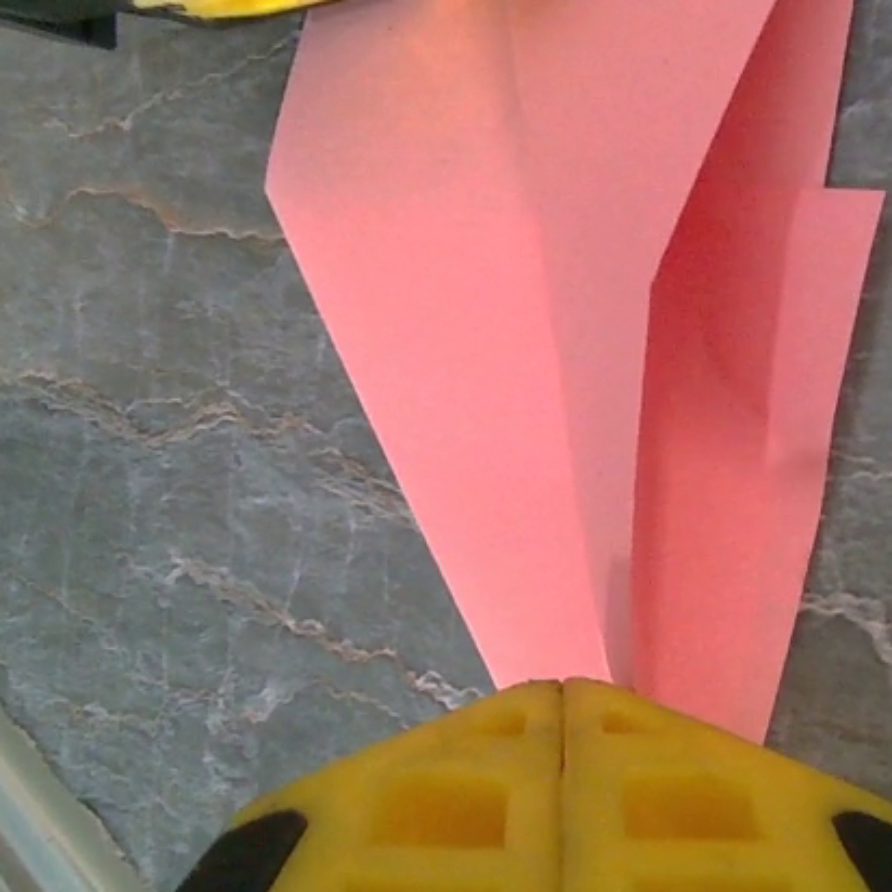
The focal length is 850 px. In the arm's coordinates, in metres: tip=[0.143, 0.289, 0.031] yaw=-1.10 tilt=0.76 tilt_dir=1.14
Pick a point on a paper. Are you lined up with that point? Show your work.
Paper: pixel (574, 247)
Going straight down, the gripper lands at: (638, 693)
Offset right in the picture: about -0.009 m
Offset up in the picture: about 0.060 m
Picture right, in the arm's axes = (cos(yaw), sin(yaw)) = (cos(-1.10), sin(-1.10)) = (0.454, -0.891)
Picture up, in the arm's axes = (-sin(yaw), cos(yaw)) = (0.891, 0.454)
Move = offset right * picture right + offset up * picture up = -0.009 * (0.454, -0.891) + 0.060 * (0.891, 0.454) = (0.049, 0.035) m
Target = tip + move = (0.143, 0.289) + (0.049, 0.035) = (0.192, 0.324) m
Length of the move = sqrt(0.049^2 + 0.035^2) = 0.060 m
Lined up (within 0.02 m)? 0.060 >= 0.02, so no
